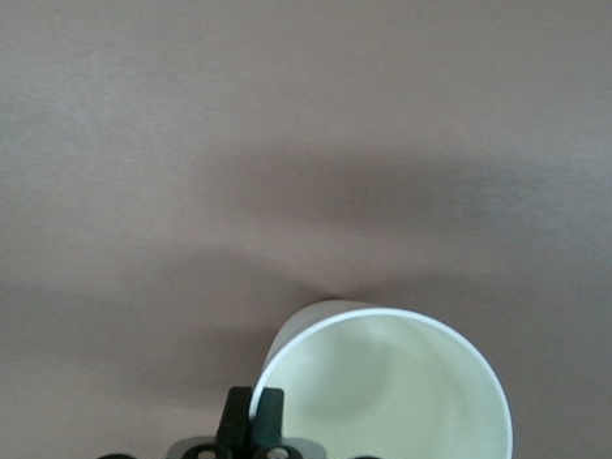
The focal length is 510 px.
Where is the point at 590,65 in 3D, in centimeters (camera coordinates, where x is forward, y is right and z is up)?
(22.6, 12.4, 7.1)

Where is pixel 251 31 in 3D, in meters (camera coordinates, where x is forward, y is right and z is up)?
(0.214, -0.023, 0.083)

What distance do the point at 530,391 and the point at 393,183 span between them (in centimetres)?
12.3

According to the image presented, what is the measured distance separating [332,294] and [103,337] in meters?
0.107

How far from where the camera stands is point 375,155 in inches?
8.83

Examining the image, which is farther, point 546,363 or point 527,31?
point 546,363

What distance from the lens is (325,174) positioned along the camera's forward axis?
22.4cm

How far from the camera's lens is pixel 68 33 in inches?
8.22

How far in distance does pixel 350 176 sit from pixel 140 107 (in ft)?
0.313

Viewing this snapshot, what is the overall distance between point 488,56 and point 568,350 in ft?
0.465

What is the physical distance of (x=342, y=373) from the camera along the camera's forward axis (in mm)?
229

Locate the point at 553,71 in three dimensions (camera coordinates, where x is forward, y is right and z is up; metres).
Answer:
(0.225, 0.108, 0.069)

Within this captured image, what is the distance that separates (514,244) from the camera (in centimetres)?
23.4

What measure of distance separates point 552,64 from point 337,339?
15.3 centimetres

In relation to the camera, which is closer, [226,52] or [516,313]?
[226,52]

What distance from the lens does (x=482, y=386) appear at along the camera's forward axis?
0.171 meters

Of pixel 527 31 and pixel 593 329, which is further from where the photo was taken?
pixel 593 329

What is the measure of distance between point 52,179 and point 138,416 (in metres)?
0.117

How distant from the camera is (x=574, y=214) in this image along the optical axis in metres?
0.234

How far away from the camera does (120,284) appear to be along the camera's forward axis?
0.225 meters

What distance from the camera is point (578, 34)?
0.223 metres
